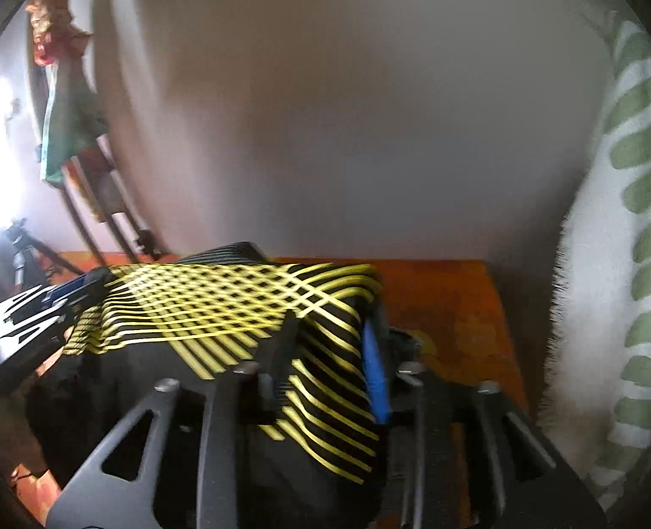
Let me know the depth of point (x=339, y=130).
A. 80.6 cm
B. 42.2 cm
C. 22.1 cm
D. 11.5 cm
C
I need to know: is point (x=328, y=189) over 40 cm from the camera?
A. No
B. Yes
A
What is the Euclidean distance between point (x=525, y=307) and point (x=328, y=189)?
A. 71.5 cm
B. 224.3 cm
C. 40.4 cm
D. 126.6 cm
C
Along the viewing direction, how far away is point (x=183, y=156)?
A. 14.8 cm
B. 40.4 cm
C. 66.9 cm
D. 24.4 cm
D
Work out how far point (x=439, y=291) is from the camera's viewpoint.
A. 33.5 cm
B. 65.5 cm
A
